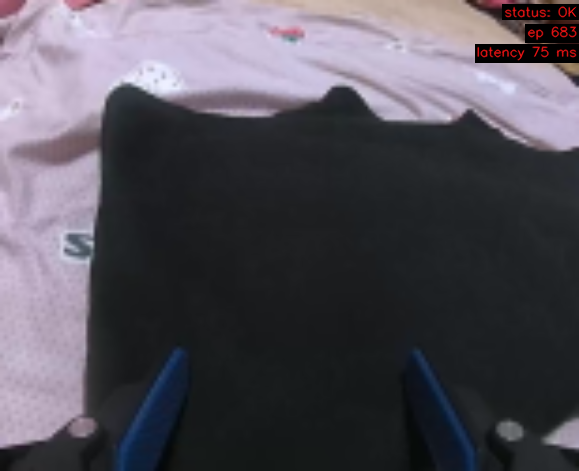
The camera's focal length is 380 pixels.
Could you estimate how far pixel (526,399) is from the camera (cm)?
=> Roughly 13.6 cm.
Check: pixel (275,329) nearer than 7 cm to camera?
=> No.
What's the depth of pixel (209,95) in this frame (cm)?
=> Roughly 25.8 cm.
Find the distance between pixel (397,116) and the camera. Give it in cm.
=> Roughly 31.2 cm.
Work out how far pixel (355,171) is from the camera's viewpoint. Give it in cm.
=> Roughly 20.8 cm.
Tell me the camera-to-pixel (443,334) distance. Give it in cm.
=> Roughly 14.8 cm.
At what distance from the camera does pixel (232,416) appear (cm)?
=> Roughly 11.5 cm.
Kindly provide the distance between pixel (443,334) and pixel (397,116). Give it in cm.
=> Roughly 22.1 cm.
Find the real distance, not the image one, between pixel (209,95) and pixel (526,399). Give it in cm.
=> Roughly 26.7 cm.
